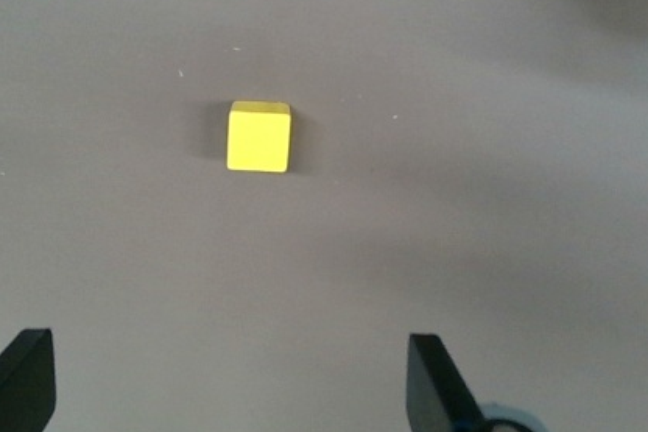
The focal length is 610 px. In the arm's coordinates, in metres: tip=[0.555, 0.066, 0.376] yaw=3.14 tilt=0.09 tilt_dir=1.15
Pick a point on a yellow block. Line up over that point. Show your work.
Yellow block: pixel (257, 125)
Where the gripper would land: (274, 121)
Gap right in the image ≈ -0.013 m
Gap up in the image ≈ -0.003 m
Image right, in the arm's axes = (cos(yaw), sin(yaw)) = (cos(3.14), sin(3.14)) = (-1.000, 0.002)
Image up, in the arm's axes = (-sin(yaw), cos(yaw)) = (-0.002, -1.000)
Move = gap right · image right + gap up · image up = -0.013 · (-1.000, 0.002) + (-0.003) · (-0.002, -1.000) = (0.013, 0.003) m
Target = tip + move = (0.555, 0.066) + (0.013, 0.003) = (0.568, 0.069) m
Length of the move = √(0.013² + 0.003²) = 0.013 m
Lined up before moving (within 0.02 m)? 0.013 < 0.02, so yes
